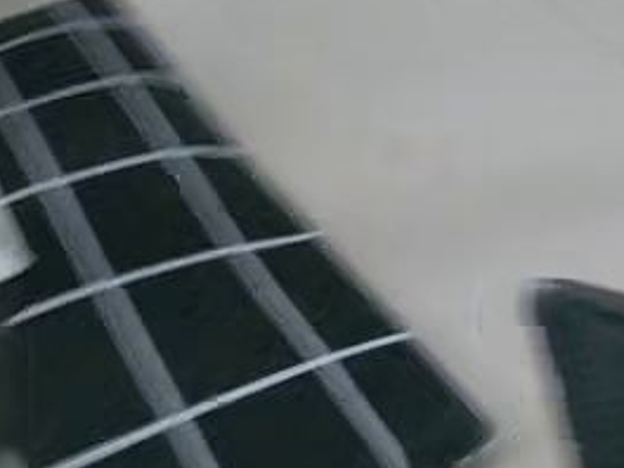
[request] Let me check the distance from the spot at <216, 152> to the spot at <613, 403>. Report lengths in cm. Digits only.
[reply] 18.6
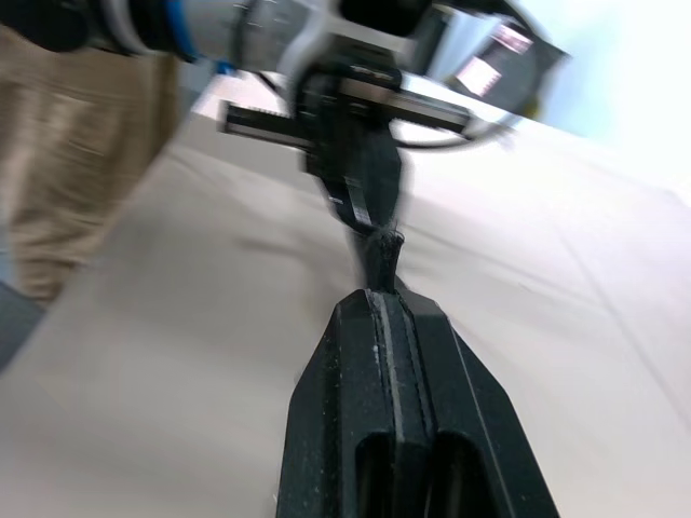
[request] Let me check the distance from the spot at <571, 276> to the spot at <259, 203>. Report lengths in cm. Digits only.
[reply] 28.2
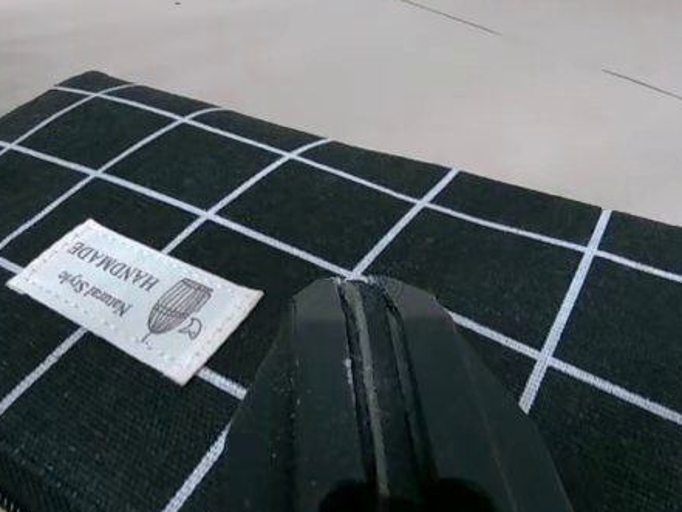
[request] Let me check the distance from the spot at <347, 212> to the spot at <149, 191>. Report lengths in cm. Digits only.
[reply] 5.4
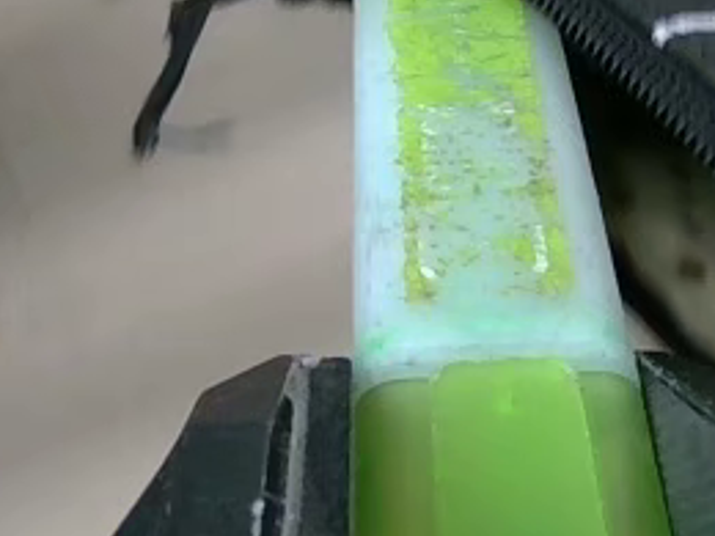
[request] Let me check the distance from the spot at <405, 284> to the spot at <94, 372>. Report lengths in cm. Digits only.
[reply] 15.9
